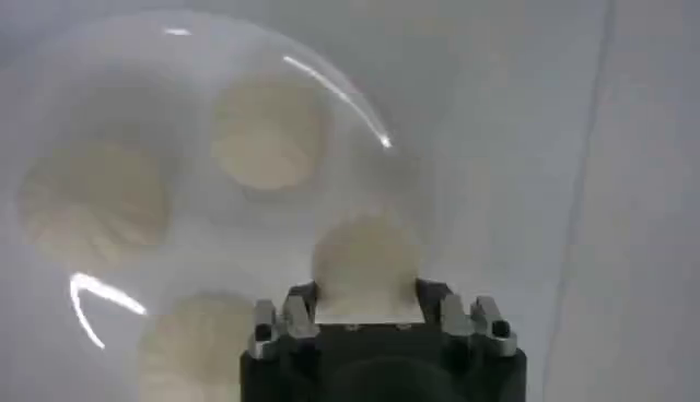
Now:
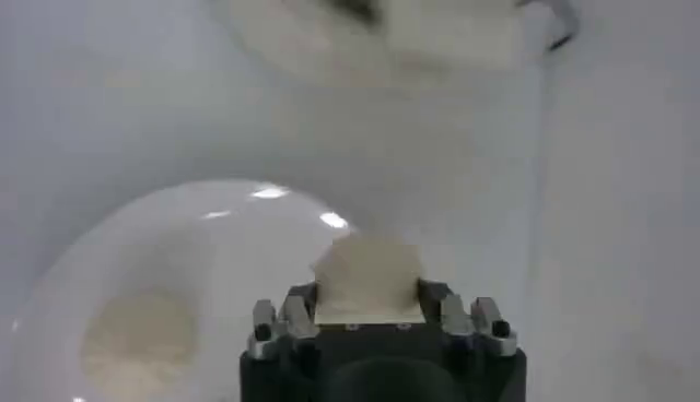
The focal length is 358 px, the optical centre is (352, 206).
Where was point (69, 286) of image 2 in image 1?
[5, 117]
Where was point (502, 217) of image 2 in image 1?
[545, 130]
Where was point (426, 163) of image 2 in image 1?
[459, 49]
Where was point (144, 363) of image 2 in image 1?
[99, 230]
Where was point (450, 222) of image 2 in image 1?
[482, 124]
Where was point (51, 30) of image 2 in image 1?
out of view
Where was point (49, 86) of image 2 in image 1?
out of view
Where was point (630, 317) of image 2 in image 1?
out of view
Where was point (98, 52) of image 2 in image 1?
out of view
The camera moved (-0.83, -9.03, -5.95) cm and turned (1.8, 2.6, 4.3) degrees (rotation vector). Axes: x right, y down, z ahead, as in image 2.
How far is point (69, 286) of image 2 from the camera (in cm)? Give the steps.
In image 1: (5, 117)
Lens distortion: small
Without the rotation = (5, 117) rotated by (-1.8, -2.6, -4.3) degrees = (-31, 153)
Shift in y = 153 − 286 = -133 px
Pixels from centre = 153 − 206 = -53 px
Depth = (focal length × move down − pixels from centre × move ahead) ÷ shift = (358 × (-9.03) − (-53) × (-5.95)) ÷ (-133) = (-3232.74 − 315.35) ÷ (-133) = -3548.09 ÷ (-133) = 26.7 cm
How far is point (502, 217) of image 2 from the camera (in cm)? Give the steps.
In image 1: (545, 130)
Lens distortion: small
Without the rotation = (545, 130) rotated by (-1.8, -2.6, -4.3) degrees = (518, 130)
Shift in y = 130 − 217 = -87 px
Pixels from centre = 130 − 206 = -76 px
Depth = (focal length × move down − pixels from centre × move ahead) ÷ shift = (358 × (-9.03) − (-76) × (-5.95)) ÷ (-87) = (-3232.74 − 452.2) ÷ (-87) = -3684.94 ÷ (-87) = 42.4 cm
